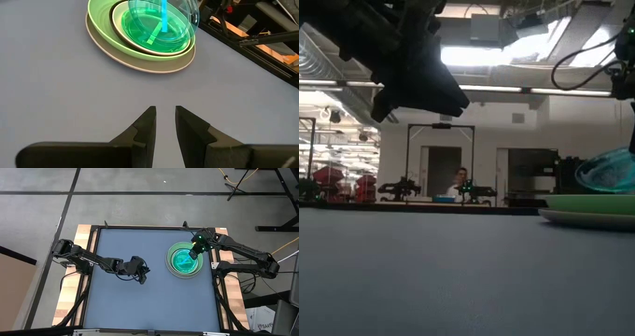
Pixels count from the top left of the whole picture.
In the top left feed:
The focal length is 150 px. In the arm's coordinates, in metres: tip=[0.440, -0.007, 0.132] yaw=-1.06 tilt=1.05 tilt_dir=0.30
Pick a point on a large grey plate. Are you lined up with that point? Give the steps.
Large grey plate: at (154, 66)
Spot straight below the gripper: (124, 156)
Gap right in the picture ~ 0.037 m
Gap up in the picture ~ 0.165 m
Picture right, in the arm's axes = (cos(yaw), sin(yaw)) = (cos(-1.06), sin(-1.06)) = (0.489, -0.872)
Picture up, in the arm's axes = (-sin(yaw), cos(yaw)) = (0.872, 0.489)
Move = gap right * picture right + gap up * picture up = 0.037 * (0.489, -0.872) + 0.165 * (0.872, 0.489) = (0.162, 0.048) m
Goal = tip + move = (0.440, -0.007) + (0.162, 0.048) = (0.602, 0.041) m
Length of the move = sqrt(0.162**2 + 0.048**2) = 0.169 m
Lined up (within 0.02 m)? 0.169 >= 0.02, so no
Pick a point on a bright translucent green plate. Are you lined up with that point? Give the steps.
Bright translucent green plate: at (149, 32)
Spot straight below the gripper: (124, 156)
Gap right in the picture ~ 0.023 m
Gap up in the picture ~ 0.261 m
Picture right, in the arm's axes = (cos(yaw), sin(yaw)) = (cos(-1.06), sin(-1.06)) = (0.489, -0.872)
Picture up, in the arm's axes = (-sin(yaw), cos(yaw)) = (0.872, 0.489)
Move = gap right * picture right + gap up * picture up = 0.023 * (0.489, -0.872) + 0.261 * (0.872, 0.489) = (0.239, 0.108) m
Goal = tip + move = (0.440, -0.007) + (0.239, 0.108) = (0.679, 0.101) m
Length of the move = sqrt(0.239**2 + 0.108**2) = 0.262 m
Lined up (within 0.02 m)? 0.262 >= 0.02, so no
